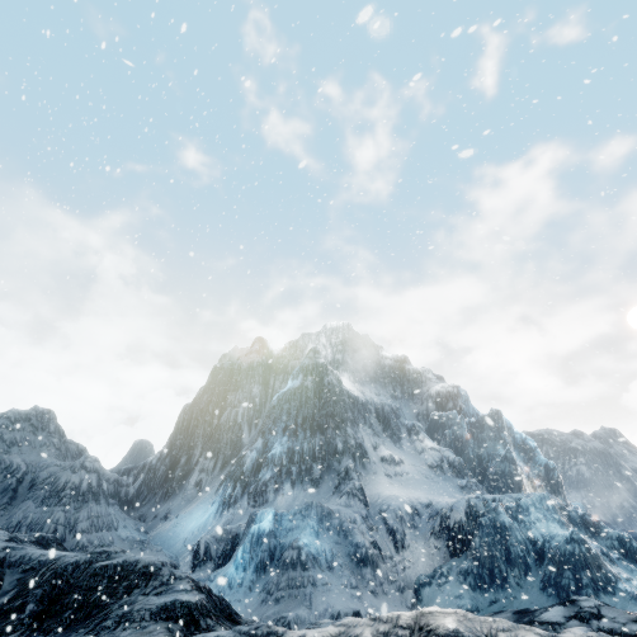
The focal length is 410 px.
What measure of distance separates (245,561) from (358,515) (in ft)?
21.1

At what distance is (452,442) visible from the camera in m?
37.8

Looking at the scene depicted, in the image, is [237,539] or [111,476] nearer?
[237,539]

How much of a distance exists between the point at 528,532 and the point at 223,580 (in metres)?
15.1

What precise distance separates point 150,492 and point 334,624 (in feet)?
114

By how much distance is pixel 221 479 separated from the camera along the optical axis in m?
36.3

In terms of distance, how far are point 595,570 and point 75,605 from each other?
1932 cm

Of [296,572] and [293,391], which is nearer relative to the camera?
[296,572]

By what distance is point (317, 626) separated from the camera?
9.98 m

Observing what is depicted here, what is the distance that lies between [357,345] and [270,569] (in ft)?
116

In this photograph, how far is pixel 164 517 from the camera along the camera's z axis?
3420 cm

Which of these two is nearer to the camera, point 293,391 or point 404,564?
point 404,564

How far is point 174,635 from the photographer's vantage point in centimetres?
949

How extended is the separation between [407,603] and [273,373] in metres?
34.7

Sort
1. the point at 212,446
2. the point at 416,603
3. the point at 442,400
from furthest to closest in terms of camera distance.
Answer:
the point at 442,400, the point at 212,446, the point at 416,603

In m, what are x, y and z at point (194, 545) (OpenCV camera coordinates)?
(-8.43, 15.82, 27.33)

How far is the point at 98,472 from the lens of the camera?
92.6 ft

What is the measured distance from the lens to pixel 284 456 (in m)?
30.8

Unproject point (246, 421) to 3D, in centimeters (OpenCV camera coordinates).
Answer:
(-740, 1129, 4225)

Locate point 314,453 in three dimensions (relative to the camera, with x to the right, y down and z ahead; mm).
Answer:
(-277, 10773, 30839)

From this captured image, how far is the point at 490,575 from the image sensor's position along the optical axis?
17883mm

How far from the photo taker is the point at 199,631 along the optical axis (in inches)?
389

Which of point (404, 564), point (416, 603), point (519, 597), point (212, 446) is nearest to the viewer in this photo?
point (519, 597)
